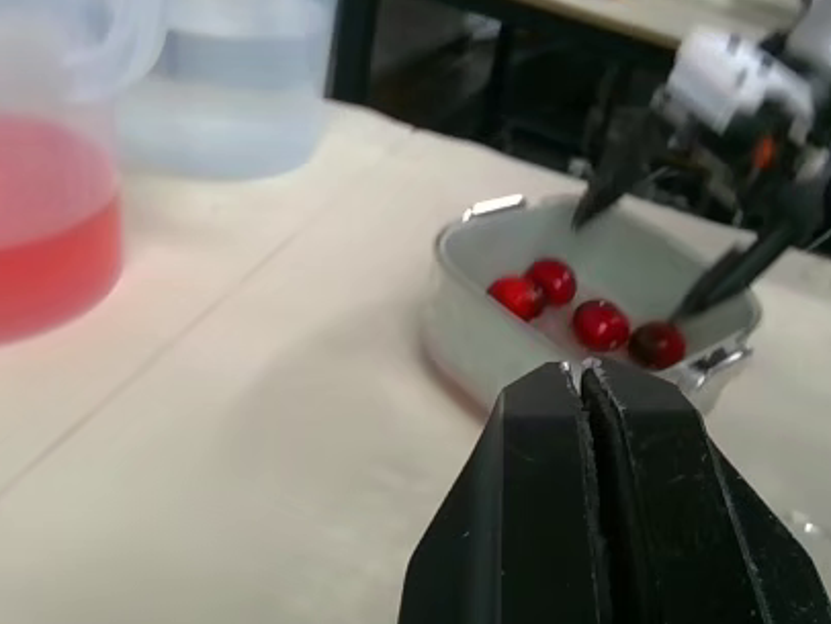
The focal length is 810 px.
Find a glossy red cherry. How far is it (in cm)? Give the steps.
Position in the image: (598, 322)
Edges: (574, 326), (629, 326)
Span in pixels = 629 - 574 = 55 px
Real span ~ 3.1 cm
Depth = focal length * real span / span in pixels = 810 * 3.1 / 55 = 45.7 cm
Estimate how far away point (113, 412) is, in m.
0.375
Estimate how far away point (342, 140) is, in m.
0.668
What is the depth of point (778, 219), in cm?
37.7
